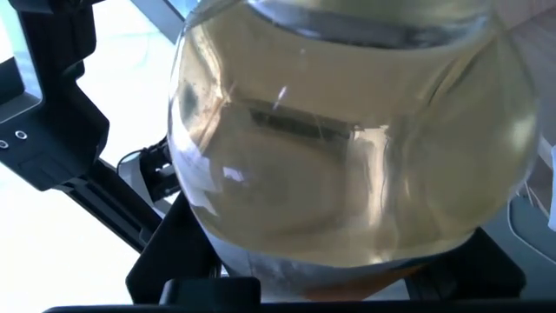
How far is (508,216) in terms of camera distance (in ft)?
3.486

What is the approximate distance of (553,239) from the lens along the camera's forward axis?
94.5cm

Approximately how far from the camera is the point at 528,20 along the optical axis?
65.9 cm

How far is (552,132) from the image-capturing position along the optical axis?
1.568 feet

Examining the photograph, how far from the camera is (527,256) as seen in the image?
0.958 metres

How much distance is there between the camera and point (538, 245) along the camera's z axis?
957 millimetres

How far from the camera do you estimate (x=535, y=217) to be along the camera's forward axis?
39.92 inches
